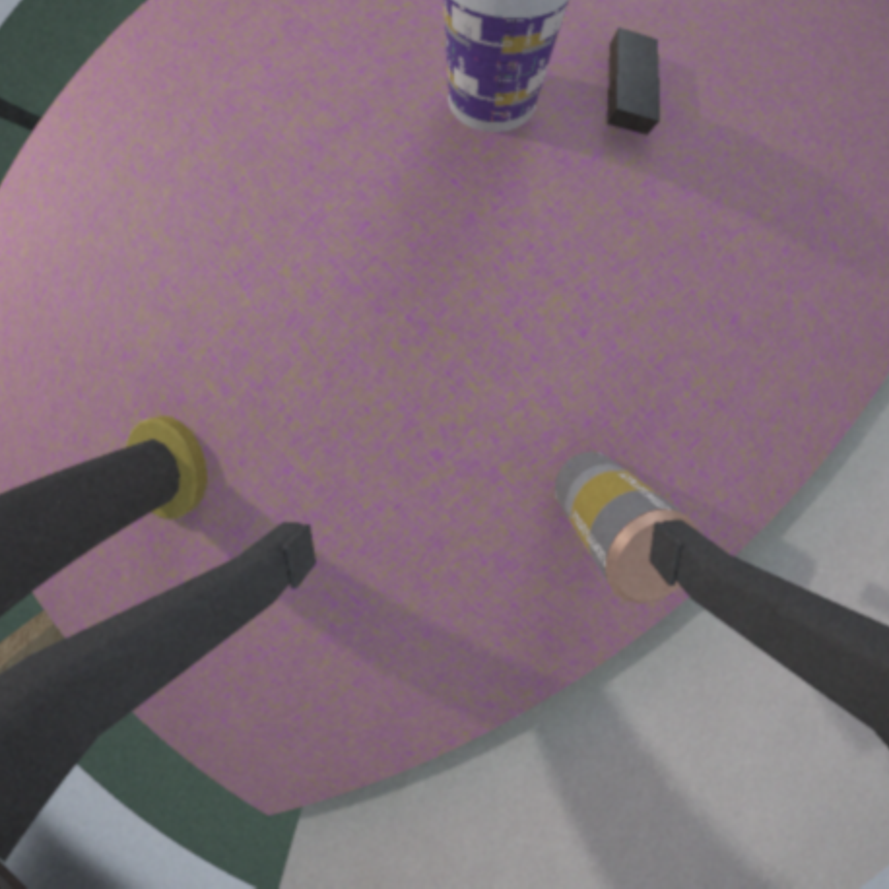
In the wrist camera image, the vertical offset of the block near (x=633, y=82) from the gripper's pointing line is 10.9 in up.
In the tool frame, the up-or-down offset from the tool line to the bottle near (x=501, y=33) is 9.0 in up.
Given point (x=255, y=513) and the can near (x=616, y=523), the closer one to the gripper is the can near (x=616, y=523).
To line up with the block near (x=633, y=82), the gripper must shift right.
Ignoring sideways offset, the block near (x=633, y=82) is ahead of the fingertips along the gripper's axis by 7.1 in.
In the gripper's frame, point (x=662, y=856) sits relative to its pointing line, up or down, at 12.0 in down.
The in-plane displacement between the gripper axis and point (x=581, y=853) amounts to 3.1 in to the right and 13.7 in down.
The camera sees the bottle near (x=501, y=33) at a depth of 6.1 in.
